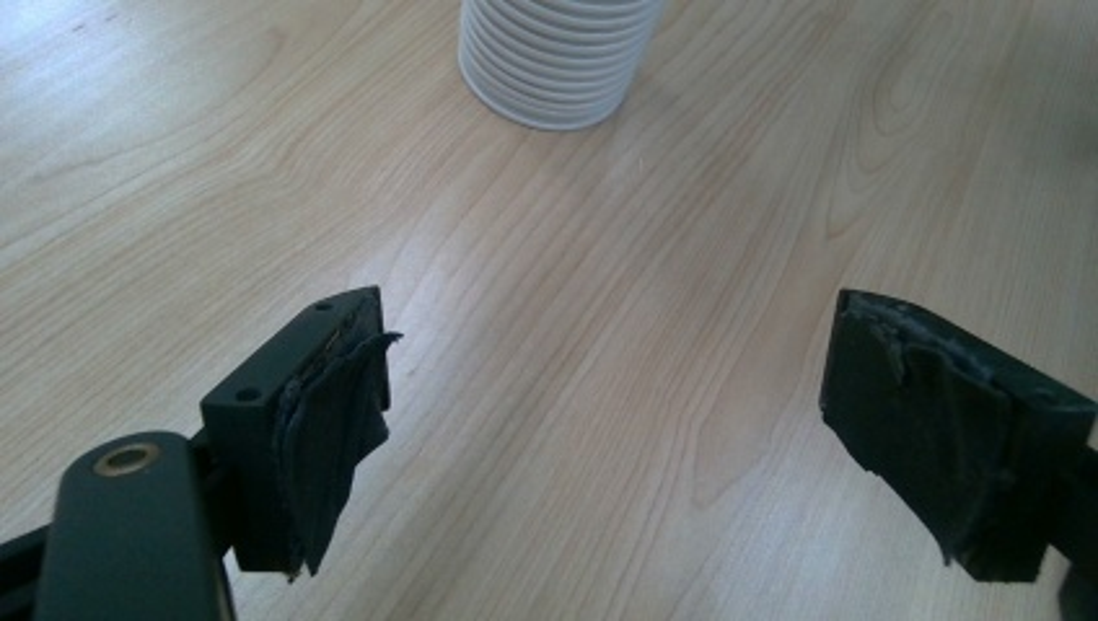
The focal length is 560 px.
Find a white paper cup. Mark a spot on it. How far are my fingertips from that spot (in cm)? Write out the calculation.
Where the fingertips would meet: pixel (599, 342), depth ≈ 11.2 cm
White paper cup: pixel (550, 53), depth ≈ 18.9 cm
Ahead = object depth − fingertip depth = 18.9 − 11.2 = 7.7 cm
Right of the fingertips ≈ -0.9 cm
Down from the fingertips ≈ -9.3 cm
Distance = √(ahead² + right² + down²) = √(7.7² + (-0.9)² + (-9.3)²) = 12.1 cm
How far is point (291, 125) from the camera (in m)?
0.198
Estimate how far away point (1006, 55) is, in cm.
31.1
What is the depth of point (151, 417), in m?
0.150
